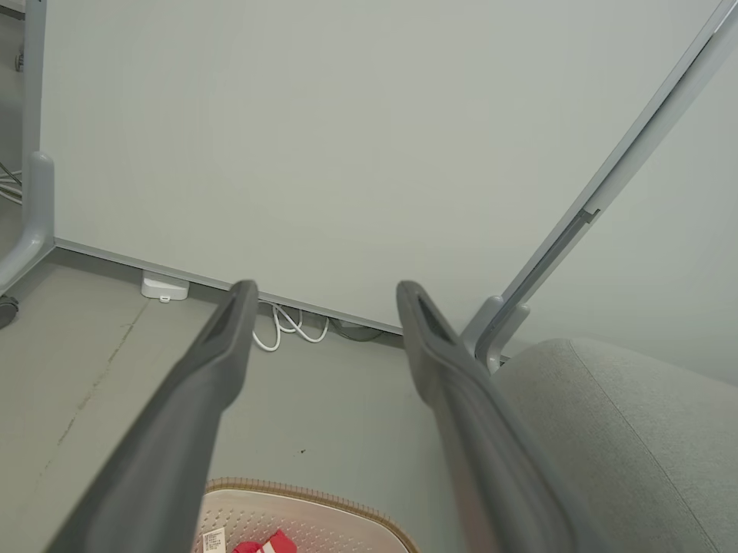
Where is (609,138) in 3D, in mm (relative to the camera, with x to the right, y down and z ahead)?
(440, -254, 701)

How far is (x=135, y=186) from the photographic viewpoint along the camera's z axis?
632 mm

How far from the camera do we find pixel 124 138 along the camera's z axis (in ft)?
1.919

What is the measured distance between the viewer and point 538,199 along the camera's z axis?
0.757 metres

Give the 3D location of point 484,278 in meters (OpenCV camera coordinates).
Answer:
(0.257, 0.003, 0.858)

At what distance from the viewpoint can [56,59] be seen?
0.506m

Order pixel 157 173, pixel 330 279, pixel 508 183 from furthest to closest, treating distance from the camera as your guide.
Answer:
pixel 330 279 → pixel 508 183 → pixel 157 173

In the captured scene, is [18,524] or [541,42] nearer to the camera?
[18,524]

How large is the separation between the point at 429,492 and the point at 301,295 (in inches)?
17.69

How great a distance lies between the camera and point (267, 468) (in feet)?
1.921

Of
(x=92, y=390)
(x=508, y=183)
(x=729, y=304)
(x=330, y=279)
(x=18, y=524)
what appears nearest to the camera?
(x=18, y=524)

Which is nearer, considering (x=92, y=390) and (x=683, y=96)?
(x=92, y=390)

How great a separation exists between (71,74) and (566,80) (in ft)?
2.613

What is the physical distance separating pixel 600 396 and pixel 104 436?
2.304ft

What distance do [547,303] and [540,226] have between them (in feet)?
0.749

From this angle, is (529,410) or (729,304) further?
(729,304)

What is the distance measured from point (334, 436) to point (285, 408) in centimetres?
10.3

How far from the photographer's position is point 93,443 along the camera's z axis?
50.0 centimetres

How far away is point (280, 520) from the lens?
437 millimetres

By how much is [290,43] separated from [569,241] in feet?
2.208

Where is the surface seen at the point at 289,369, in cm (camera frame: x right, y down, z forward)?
(-16.3, 19.1, 76.5)

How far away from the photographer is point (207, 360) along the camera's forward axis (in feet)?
0.254

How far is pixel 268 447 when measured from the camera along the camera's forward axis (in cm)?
61.5
